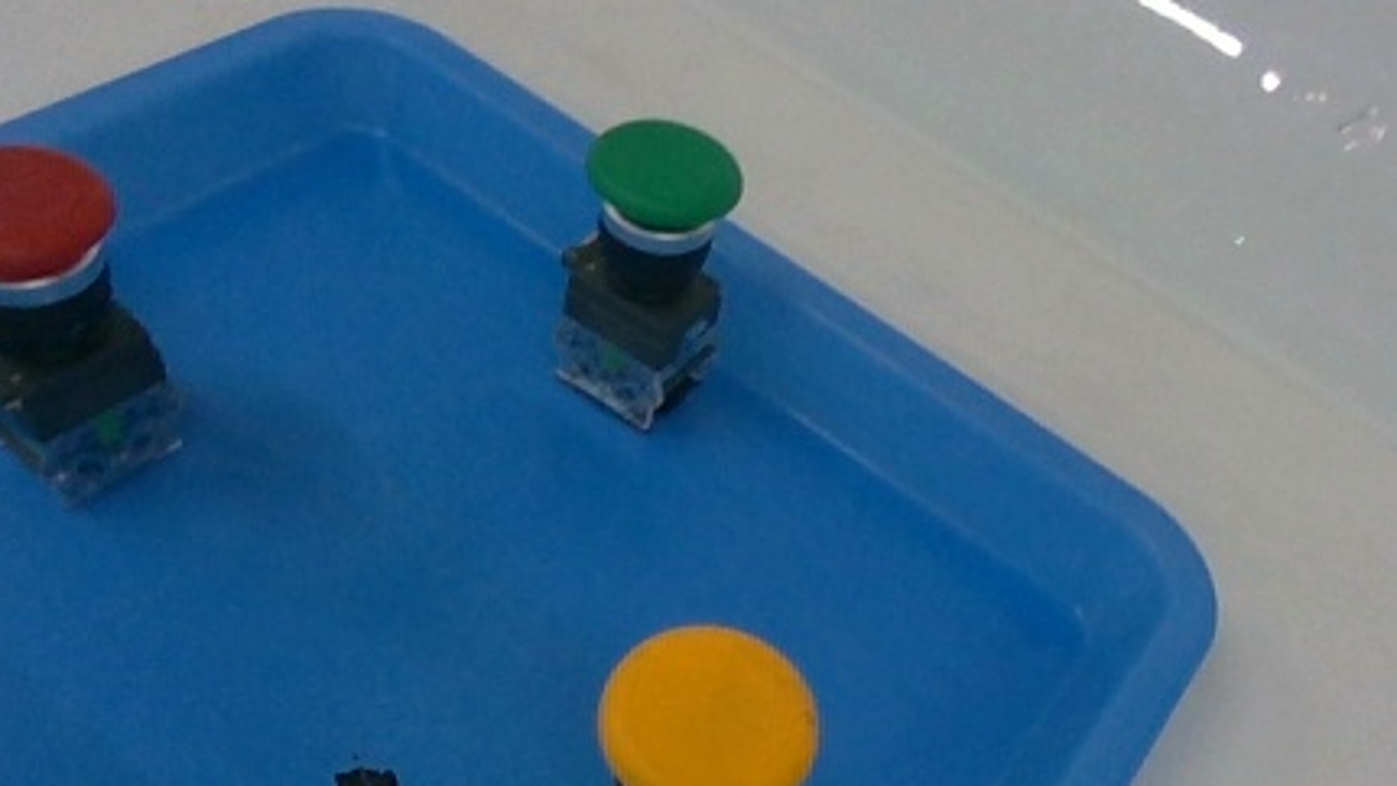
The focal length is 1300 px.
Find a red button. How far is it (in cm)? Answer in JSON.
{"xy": [4, 215], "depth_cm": 25.6}
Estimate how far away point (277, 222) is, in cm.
37.7
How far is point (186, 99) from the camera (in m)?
0.361
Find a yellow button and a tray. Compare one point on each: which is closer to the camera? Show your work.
Yellow button: pixel (706, 709), depth ~ 22.2 cm
Tray: pixel (34, 712), depth ~ 27.0 cm
Depths: 22.2 < 27.0
Closer to the camera: yellow button
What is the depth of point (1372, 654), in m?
0.377
